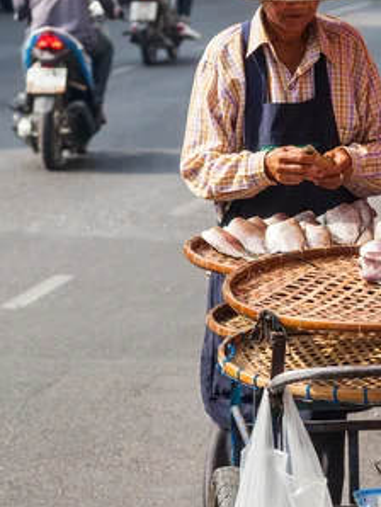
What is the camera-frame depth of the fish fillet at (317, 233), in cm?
461.7
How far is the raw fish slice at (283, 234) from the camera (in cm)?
455.1
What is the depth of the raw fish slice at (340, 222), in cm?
474.6
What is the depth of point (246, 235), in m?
4.621
